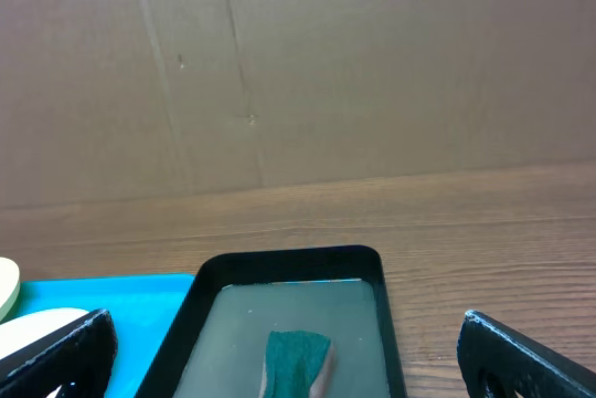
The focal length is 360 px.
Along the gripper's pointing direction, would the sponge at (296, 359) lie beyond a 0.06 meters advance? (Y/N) Y
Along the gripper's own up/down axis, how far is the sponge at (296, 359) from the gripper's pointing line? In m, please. Nudge it 0.154 meters down.
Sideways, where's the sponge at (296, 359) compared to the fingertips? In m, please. About 0.008 meters right, I think.
